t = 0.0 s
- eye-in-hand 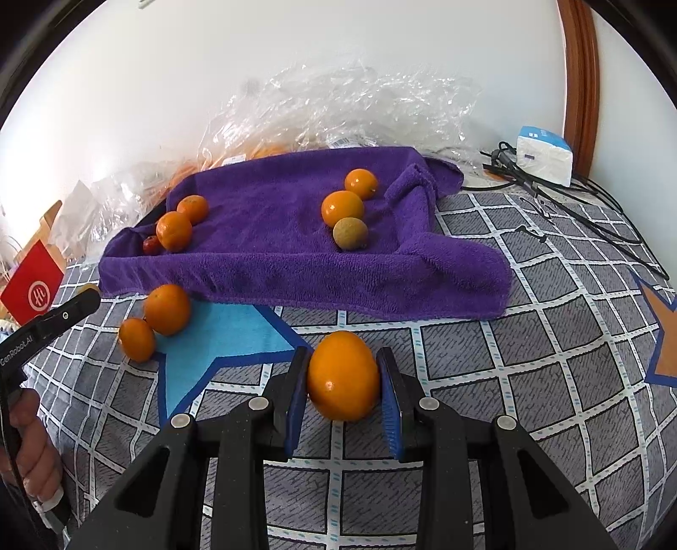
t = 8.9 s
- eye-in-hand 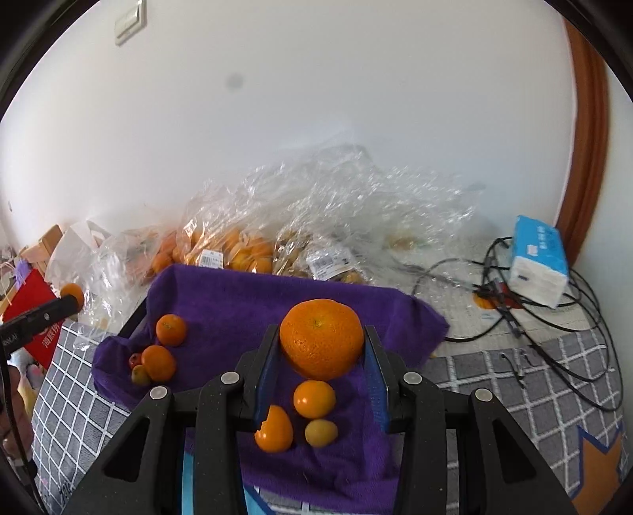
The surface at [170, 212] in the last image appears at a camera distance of 427 mm.
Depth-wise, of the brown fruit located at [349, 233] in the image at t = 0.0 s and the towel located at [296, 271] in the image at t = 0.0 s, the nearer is the towel.
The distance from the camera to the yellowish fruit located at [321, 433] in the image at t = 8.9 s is 156 mm.
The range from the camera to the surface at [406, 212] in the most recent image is 288 mm.
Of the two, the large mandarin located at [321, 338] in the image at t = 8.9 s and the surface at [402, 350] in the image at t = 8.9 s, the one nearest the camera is the large mandarin located at [321, 338] in the image at t = 8.9 s.
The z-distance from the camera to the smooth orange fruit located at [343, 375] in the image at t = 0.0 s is 94 mm.
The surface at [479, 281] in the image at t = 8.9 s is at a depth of 279 mm.
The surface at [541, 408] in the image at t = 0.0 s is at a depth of 94 mm.
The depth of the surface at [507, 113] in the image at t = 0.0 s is 328 mm.
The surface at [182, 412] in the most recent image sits 60 mm from the camera.
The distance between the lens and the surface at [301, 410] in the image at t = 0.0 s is 86 mm.
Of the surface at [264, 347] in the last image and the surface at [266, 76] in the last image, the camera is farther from the surface at [266, 76] in the last image.
